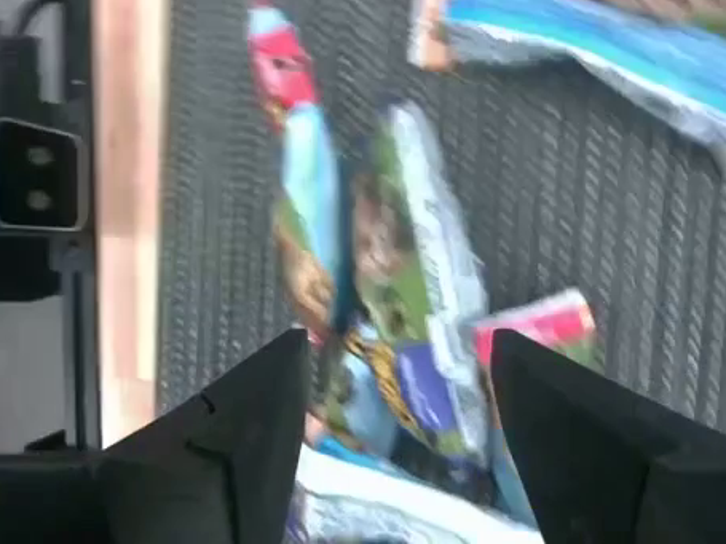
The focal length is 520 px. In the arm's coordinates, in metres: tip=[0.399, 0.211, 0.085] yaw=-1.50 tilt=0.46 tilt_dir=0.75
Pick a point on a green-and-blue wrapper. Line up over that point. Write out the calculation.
Green-and-blue wrapper: pixel (415, 315)
Going straight down, the gripper lands at: (440, 317)
Offset right in the picture ≈ -0.008 m
Offset up in the picture ≈ 0.001 m
Picture right, in the arm's axes = (cos(yaw), sin(yaw)) = (cos(-1.50), sin(-1.50)) = (0.071, -0.997)
Picture up, in the arm's axes = (-sin(yaw), cos(yaw)) = (0.997, 0.071)
Move = offset right × picture right + offset up × picture up = -0.008 × (0.071, -0.997) + 0.001 × (0.997, 0.071) = (0.000, 0.008) m
Target = tip + move = (0.399, 0.211) + (0.000, 0.008) = (0.399, 0.219) m
Distance to move = √(0.000² + 0.008²) = 0.008 m
Already lined up (within 0.02 m)? 0.008 < 0.02, so yes
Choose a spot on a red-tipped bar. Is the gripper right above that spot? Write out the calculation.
Red-tipped bar: pixel (294, 177)
Going straight down, the gripper lands at: (440, 317)
Offset right in the picture ≈ -0.050 m
Offset up in the picture ≈ 0.047 m
Picture right, in the arm's axes = (cos(yaw), sin(yaw)) = (cos(-1.50), sin(-1.50)) = (0.071, -0.997)
Picture up, in the arm's axes = (-sin(yaw), cos(yaw)) = (0.997, 0.071)
Move = offset right × picture right + offset up × picture up = -0.050 × (0.071, -0.997) + 0.047 × (0.997, 0.071) = (0.043, 0.053) m
Target = tip + move = (0.399, 0.211) + (0.043, 0.053) = (0.442, 0.264) m
Distance to move = √(0.043² + 0.053²) = 0.068 m
Lined up (within 0.02 m)? 0.068 ≥ 0.02, so no
